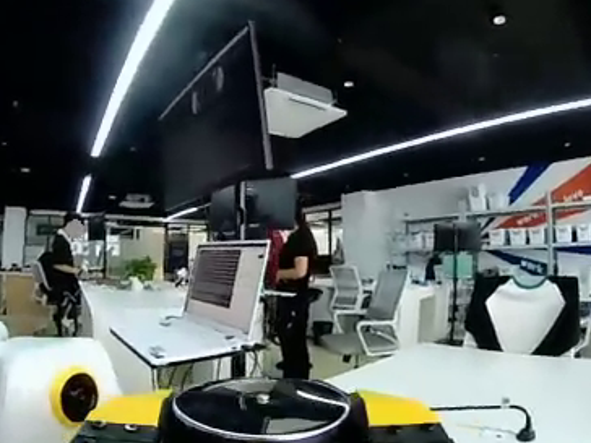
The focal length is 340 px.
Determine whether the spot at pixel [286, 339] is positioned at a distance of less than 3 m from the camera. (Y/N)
Y

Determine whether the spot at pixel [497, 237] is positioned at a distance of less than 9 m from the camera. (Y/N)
Y

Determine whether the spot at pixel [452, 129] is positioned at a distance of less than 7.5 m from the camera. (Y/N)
Y

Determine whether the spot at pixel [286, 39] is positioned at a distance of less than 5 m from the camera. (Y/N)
Y

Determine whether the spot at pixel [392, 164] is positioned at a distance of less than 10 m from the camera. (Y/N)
Y

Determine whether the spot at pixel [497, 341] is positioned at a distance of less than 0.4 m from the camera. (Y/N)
N

